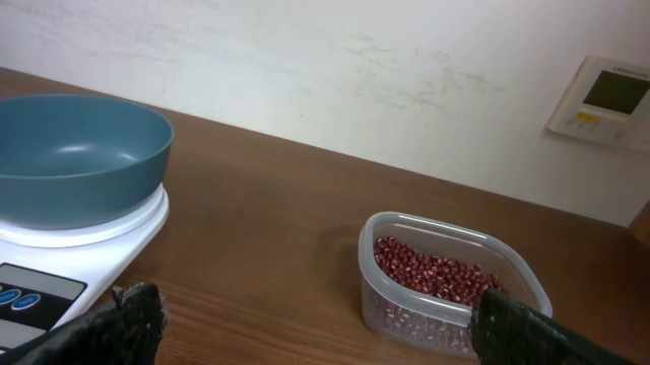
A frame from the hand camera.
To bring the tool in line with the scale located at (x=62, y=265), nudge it left.
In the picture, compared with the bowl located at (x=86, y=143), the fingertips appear lower.
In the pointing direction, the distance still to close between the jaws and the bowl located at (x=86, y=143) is 264 mm.
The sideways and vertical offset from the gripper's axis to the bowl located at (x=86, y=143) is 255 mm to the left and 37 mm down.
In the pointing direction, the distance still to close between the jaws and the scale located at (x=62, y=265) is 135 mm.
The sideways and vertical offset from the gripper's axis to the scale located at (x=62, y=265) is 207 mm to the left and 97 mm down.
